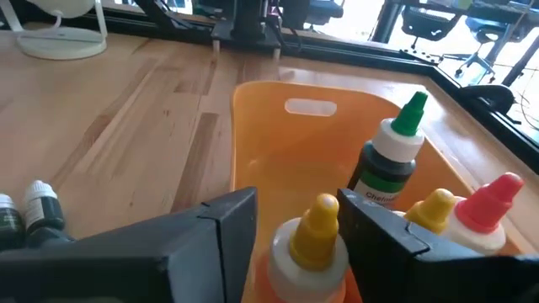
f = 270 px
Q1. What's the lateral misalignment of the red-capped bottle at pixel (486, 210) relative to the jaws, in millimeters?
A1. Best guess: 73 millimeters right.

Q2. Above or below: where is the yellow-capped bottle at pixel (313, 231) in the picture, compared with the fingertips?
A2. In the picture, the yellow-capped bottle at pixel (313, 231) is below the fingertips.

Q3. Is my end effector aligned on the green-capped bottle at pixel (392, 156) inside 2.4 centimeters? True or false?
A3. False.

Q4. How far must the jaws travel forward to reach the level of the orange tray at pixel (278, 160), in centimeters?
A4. The orange tray at pixel (278, 160): 15.5 centimeters.

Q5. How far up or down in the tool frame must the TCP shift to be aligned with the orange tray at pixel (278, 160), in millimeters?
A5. It's 48 millimeters down in the gripper's frame.

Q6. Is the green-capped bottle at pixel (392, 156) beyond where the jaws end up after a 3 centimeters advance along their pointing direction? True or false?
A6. True.

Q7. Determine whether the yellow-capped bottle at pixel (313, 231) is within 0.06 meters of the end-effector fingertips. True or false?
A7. True.

